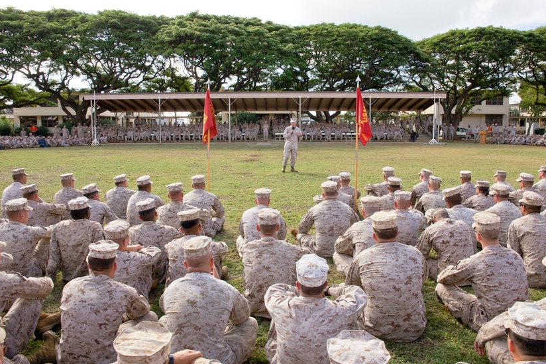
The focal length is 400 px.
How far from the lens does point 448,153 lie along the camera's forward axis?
19.6 metres

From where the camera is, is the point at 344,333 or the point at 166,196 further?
the point at 166,196

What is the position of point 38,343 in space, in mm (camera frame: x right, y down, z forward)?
(-2062, 1425, 3646)

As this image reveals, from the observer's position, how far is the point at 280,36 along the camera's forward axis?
32563 millimetres

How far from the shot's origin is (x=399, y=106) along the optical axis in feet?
104

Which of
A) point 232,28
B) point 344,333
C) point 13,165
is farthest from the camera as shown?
point 232,28

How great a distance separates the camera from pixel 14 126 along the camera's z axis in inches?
1433

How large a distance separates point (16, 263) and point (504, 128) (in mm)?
39680

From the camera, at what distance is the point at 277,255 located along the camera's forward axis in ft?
12.7

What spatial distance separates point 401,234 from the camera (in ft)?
16.4

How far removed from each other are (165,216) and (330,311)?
11.5ft

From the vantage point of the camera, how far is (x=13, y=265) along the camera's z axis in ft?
14.6

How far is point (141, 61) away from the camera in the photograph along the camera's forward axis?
31.7 meters

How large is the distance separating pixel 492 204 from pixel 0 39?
32951 millimetres

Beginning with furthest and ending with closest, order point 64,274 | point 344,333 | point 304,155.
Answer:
point 304,155 → point 64,274 → point 344,333

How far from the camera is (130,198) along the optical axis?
637 centimetres

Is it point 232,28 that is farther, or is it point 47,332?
point 232,28

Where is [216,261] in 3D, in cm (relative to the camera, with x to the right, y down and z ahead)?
(-61, 85, 438)

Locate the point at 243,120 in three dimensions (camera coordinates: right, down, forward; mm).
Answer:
(-3006, -6315, 40964)

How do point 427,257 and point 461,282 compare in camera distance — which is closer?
point 461,282

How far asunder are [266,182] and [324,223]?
5787 millimetres

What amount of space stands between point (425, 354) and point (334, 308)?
1266 millimetres

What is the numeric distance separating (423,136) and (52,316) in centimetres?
3266
